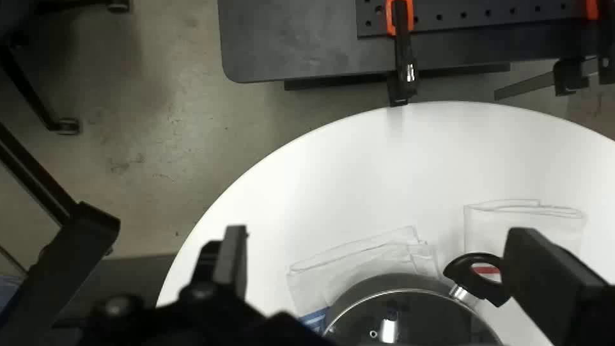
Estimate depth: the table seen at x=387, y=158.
approx. 689 millimetres

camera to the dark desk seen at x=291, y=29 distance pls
approx. 578 millimetres

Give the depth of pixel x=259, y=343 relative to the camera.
approx. 90 millimetres

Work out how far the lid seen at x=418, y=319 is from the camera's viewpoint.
approx. 591 millimetres

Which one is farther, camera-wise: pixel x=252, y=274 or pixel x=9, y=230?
pixel x=9, y=230

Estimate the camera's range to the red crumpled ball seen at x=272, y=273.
no red crumpled ball in view

